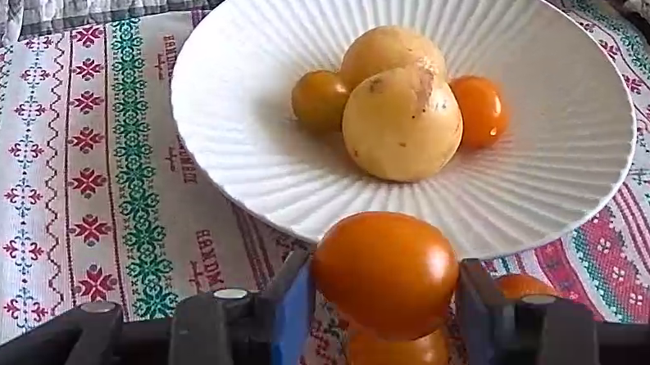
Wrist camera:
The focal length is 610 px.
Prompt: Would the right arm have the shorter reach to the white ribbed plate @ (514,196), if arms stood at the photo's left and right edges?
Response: Yes

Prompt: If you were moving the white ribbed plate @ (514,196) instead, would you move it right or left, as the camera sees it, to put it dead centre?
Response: Left

